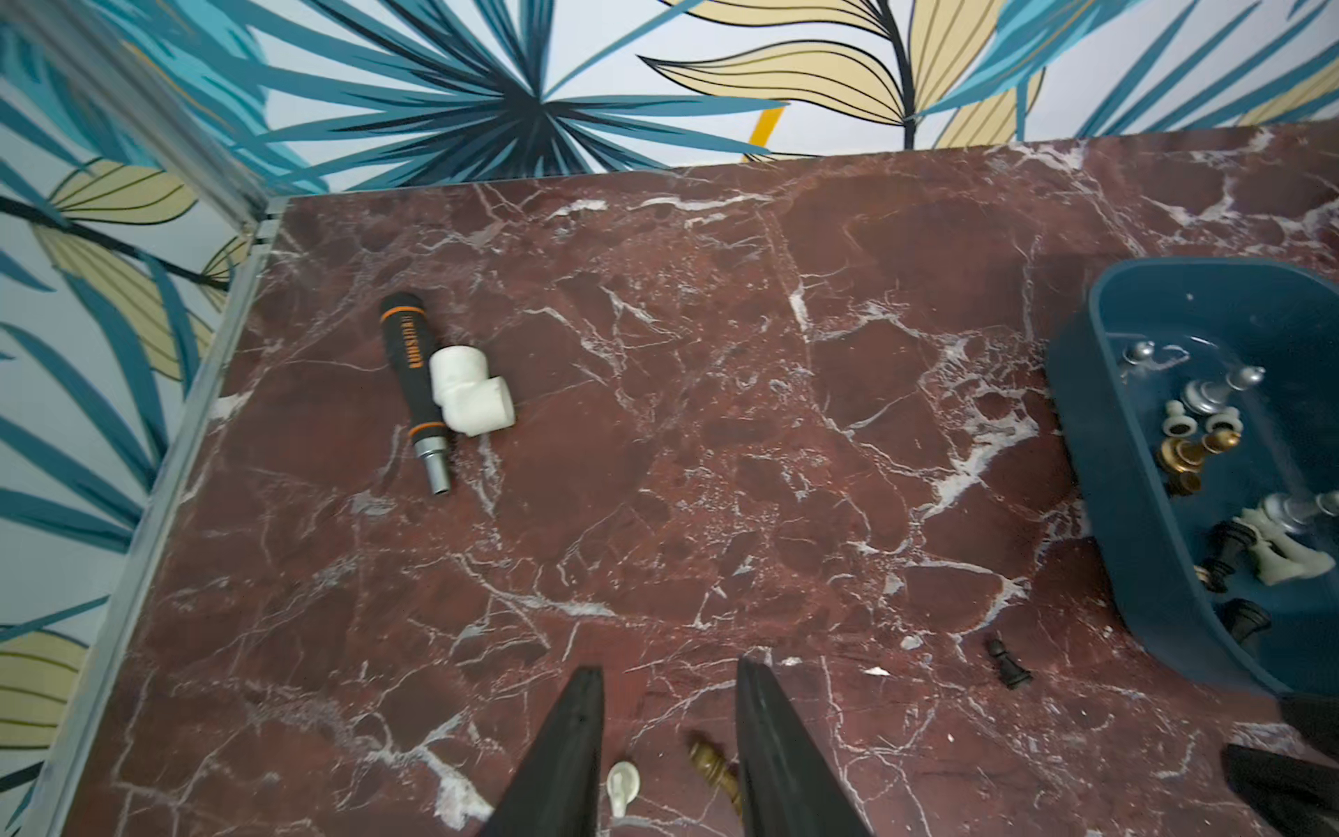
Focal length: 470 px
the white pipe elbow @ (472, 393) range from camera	32.3 centimeters.
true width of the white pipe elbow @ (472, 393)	4.9 centimeters.
